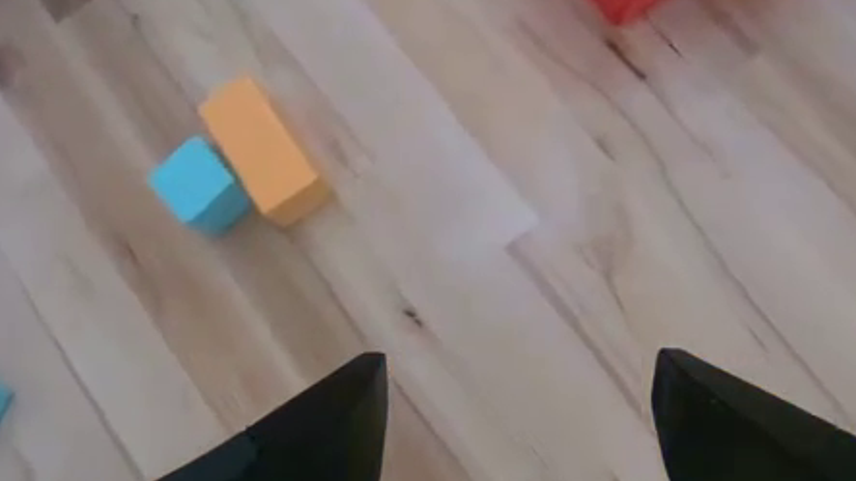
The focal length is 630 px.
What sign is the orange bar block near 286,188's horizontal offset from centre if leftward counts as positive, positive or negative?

Positive.

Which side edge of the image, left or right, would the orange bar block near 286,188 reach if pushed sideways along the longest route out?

Right.

